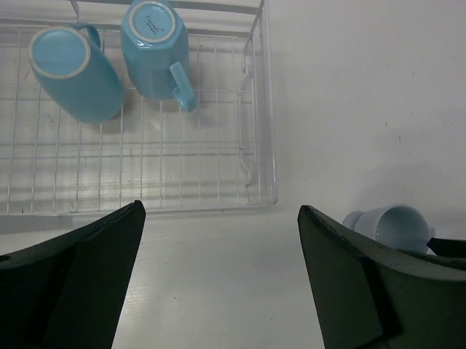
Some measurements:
Give the along-axis distance from the fingertip plane to the light blue handled mug at (73, 70). I need it in millimetres. Reply in plain English. Looks like 174 mm.
distance left right from fingers to the light blue handled mug at (73, 70)? I need it in millimetres. Reply in plain English. Maybe 152 mm to the left.
